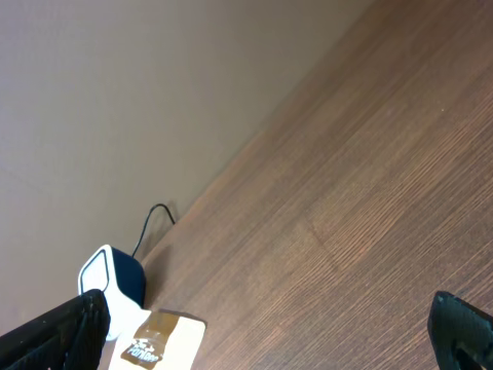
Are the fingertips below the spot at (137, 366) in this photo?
no
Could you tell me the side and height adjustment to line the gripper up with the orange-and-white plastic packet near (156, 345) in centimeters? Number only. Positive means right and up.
[-14.4, -29.0]
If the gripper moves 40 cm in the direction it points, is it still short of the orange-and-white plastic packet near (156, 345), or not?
no
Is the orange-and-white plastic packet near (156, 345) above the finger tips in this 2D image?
no
